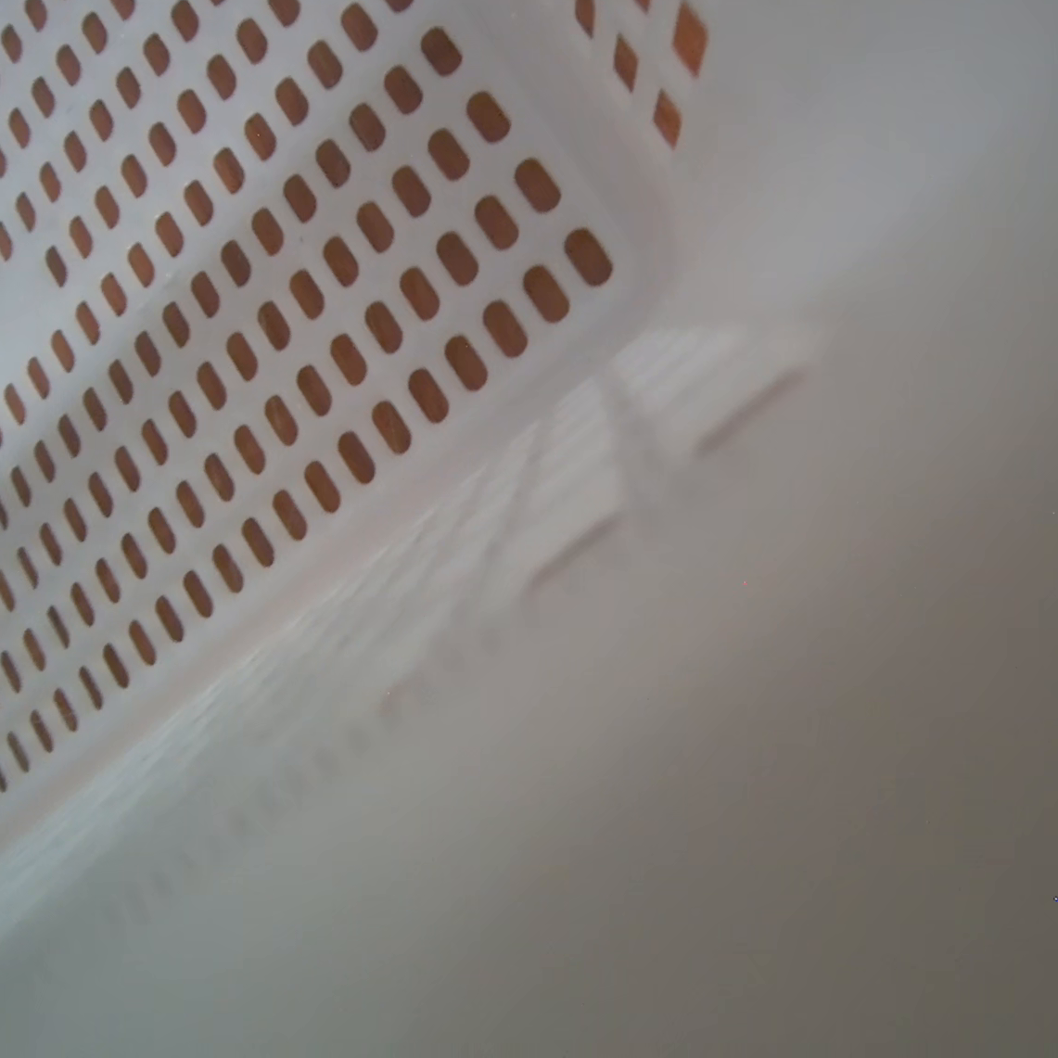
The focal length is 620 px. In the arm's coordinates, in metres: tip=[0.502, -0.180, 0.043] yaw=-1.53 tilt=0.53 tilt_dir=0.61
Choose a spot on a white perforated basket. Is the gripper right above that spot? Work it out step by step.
White perforated basket: pixel (133, 331)
Going straight down, the gripper lands at: (549, 765)
Gap right in the picture ≈ -0.095 m
Gap up in the picture ≈ 0.082 m
Picture right, in the arm's axes = (cos(yaw), sin(yaw)) = (cos(-1.53), sin(-1.53)) = (0.041, -0.999)
Picture up, in the arm's axes = (-sin(yaw), cos(yaw)) = (0.999, 0.041)
Move = gap right × picture right + gap up × picture up = -0.095 × (0.041, -0.999) + 0.082 × (0.999, 0.041) = (0.078, 0.098) m
New position = tip + move = (0.502, -0.180) + (0.078, 0.098) = (0.580, -0.082) m
Distance to move = √(0.078² + 0.098²) = 0.125 m
Lined up (within 0.02 m)? 0.125 ≥ 0.02, so no
